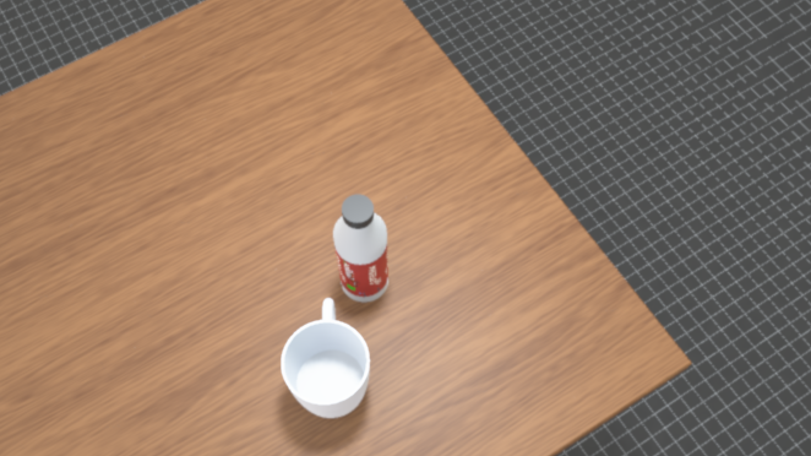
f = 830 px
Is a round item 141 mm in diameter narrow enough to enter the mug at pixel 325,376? No.
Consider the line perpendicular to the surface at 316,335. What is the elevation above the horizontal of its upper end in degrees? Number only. 3
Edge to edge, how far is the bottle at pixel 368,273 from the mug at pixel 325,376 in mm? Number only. 27
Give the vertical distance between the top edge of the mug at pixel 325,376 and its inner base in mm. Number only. 73
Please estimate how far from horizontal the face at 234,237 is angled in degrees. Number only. 0
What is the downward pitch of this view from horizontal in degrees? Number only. 63
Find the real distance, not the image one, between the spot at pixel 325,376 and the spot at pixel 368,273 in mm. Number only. 120
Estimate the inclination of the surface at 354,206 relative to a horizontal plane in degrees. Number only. 0
